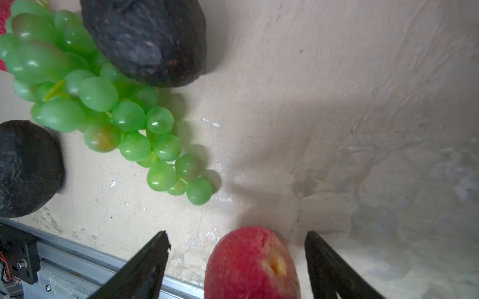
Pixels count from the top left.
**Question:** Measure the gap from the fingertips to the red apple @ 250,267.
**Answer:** 1.3 centimeters

